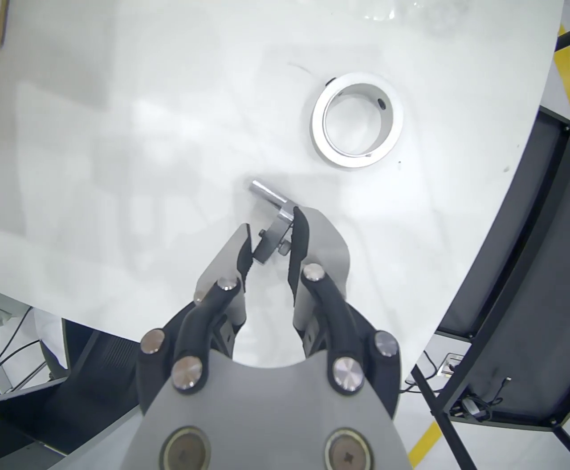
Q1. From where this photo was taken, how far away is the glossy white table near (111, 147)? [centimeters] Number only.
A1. 13.8

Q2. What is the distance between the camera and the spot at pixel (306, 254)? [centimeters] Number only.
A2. 9.7

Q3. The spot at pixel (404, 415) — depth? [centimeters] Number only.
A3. 90.9

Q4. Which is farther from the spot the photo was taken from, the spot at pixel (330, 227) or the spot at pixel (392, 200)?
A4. spot at pixel (392, 200)

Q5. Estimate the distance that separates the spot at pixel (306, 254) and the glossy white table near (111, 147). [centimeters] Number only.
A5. 14.6

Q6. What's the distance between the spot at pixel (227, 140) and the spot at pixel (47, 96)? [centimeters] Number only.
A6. 13.2

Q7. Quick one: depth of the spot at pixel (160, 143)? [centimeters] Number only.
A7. 13.5

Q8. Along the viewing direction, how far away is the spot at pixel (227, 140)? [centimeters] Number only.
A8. 13.1

